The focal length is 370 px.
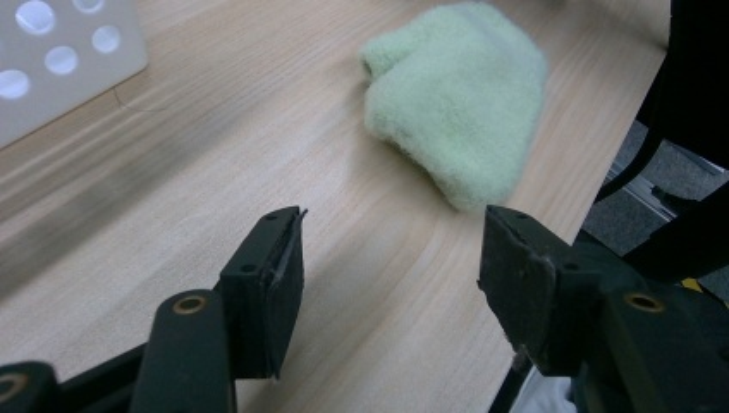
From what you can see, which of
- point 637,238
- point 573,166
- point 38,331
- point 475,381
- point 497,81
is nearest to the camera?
point 38,331

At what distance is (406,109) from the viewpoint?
0.431 feet

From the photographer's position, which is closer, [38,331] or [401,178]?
[38,331]

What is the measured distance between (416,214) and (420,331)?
4.5 centimetres

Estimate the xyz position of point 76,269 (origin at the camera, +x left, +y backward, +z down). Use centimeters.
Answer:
(8.6, -11.0, 1.9)

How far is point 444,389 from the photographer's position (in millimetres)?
122

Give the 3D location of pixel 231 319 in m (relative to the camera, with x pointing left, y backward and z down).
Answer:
(0.025, -0.069, 0.021)

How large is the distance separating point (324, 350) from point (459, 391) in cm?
4.7

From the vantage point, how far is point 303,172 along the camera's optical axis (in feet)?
0.472

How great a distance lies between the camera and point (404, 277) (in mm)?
136

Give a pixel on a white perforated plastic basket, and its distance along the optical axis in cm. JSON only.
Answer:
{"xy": [52, 59], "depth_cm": 11.1}

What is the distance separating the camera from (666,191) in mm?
1075

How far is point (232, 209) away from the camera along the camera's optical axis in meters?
0.131

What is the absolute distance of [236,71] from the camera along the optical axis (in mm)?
157

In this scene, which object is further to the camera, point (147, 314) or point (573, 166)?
point (573, 166)

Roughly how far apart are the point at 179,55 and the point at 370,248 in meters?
0.112

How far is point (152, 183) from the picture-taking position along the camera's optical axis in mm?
127

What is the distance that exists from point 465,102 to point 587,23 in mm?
169
